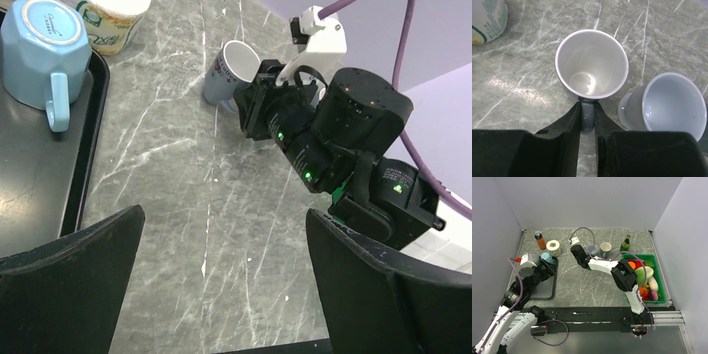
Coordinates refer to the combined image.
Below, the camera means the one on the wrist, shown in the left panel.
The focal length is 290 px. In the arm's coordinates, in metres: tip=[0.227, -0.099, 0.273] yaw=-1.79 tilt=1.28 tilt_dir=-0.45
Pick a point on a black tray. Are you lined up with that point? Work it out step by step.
Black tray: at (29, 184)
Where the gripper would land if lowered straight down: (96, 246)
Error right in the picture ≈ -0.080 m
Error up in the picture ≈ 0.062 m
Picture right, in the arm's axes = (cos(yaw), sin(yaw)) = (cos(-1.79), sin(-1.79)) = (-0.217, -0.976)
Picture up, in the arm's axes = (-sin(yaw), cos(yaw)) = (0.976, -0.217)
Move = error right × picture right + error up × picture up = -0.080 × (-0.217, -0.976) + 0.062 × (0.976, -0.217) = (0.078, 0.065) m
Goal = tip + move = (0.227, -0.099) + (0.078, 0.065) = (0.305, -0.034) m
Distance to move = √(0.078² + 0.065²) = 0.102 m
Lined up (within 0.02 m)? 0.102 ≥ 0.02, so no
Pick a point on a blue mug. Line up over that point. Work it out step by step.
Blue mug: at (44, 48)
Where the gripper would land if lowered straight down: (96, 246)
Error right in the picture ≈ -0.097 m
Error up in the picture ≈ 0.164 m
Picture right, in the arm's axes = (cos(yaw), sin(yaw)) = (cos(-1.79), sin(-1.79)) = (-0.217, -0.976)
Picture up, in the arm's axes = (-sin(yaw), cos(yaw)) = (0.976, -0.217)
Move = error right × picture right + error up × picture up = -0.097 × (-0.217, -0.976) + 0.164 × (0.976, -0.217) = (0.181, 0.059) m
Goal = tip + move = (0.227, -0.099) + (0.181, 0.059) = (0.408, -0.040) m
Distance to move = √(0.181² + 0.059²) = 0.190 m
Lined up already (within 0.02 m)? 0.190 ≥ 0.02, so no
